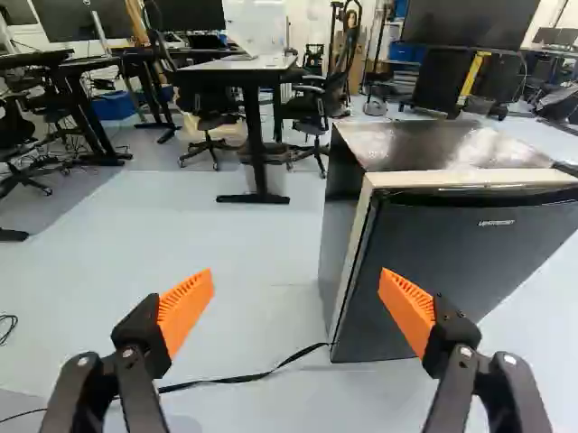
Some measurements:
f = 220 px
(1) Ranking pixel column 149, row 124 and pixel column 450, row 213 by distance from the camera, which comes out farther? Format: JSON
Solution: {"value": "pixel column 149, row 124"}
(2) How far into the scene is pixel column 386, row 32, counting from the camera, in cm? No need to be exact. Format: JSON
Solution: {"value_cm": 391}
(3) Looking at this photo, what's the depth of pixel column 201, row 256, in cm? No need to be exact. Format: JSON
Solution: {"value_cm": 129}
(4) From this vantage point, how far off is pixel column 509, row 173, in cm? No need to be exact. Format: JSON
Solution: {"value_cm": 41}
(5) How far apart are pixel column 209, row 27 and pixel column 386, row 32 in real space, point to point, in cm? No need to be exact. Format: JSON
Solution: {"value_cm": 378}
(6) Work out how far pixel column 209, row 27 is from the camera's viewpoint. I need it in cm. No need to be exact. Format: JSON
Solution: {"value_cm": 173}
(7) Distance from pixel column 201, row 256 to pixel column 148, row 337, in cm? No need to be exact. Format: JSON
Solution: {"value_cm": 129}
